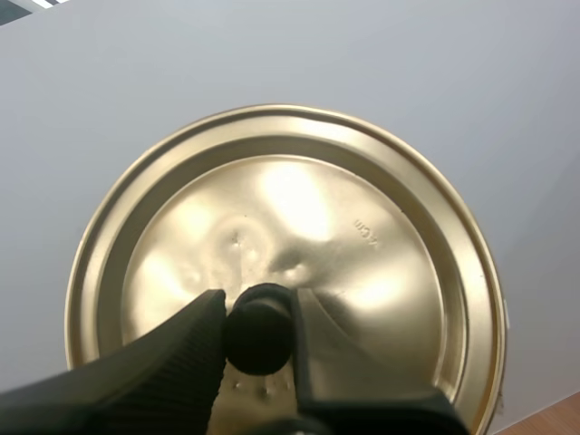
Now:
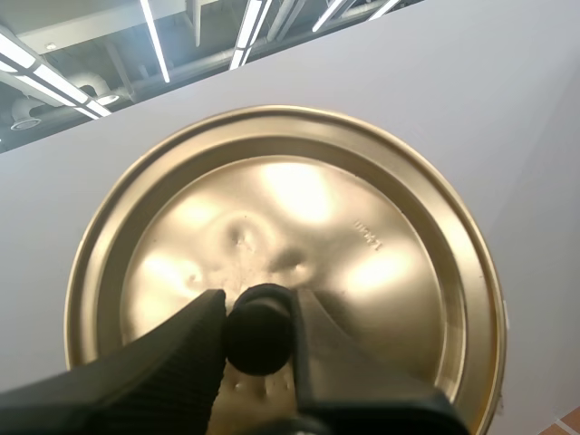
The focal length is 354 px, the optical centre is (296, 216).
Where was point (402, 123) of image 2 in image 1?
[476, 15]
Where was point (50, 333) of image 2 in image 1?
[51, 267]
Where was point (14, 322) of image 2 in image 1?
[9, 254]
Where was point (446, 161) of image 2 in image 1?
[527, 69]
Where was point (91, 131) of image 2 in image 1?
[72, 17]
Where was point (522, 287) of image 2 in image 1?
out of view
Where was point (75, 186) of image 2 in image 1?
[60, 91]
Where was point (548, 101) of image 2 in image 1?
out of view
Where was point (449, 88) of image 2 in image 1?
out of view
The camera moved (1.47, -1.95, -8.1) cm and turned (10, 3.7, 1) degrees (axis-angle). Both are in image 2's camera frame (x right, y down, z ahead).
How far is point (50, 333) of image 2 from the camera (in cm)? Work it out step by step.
Same point in image 1: (51, 267)
Lens distortion: small
Corrected for the turn = (51, 267) rotated by (-10, -3.7, -1) degrees = (5, 342)
Disparity in x = 5 - 50 = -45 px
Pixels from centre = 5 - 296 = -291 px
Depth = (focal length * move right - pixels from centre * move ahead) / disparity = (354 * 1.47 - (-291) * (-8.1)) / (-45) = (520.38 - 2357.1) / (-45) = -1836.72 / (-45) = 40.8 cm
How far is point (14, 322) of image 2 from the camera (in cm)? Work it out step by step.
Same point in image 1: (9, 254)
Lens distortion: small
Corrected for the turn = (9, 254) rotated by (-10, -3.7, -1) degrees = (-42, 328)
Disparity in x = -42 - 14 = -56 px
Pixels from centre = -42 - 296 = -338 px
Depth = (focal length * move right - pixels from centre * move ahead) / disparity = (354 * 1.47 - (-338) * (-8.1)) / (-56) = (520.38 - 2737.8) / (-56) = -2217.42 / (-56) = 39.6 cm
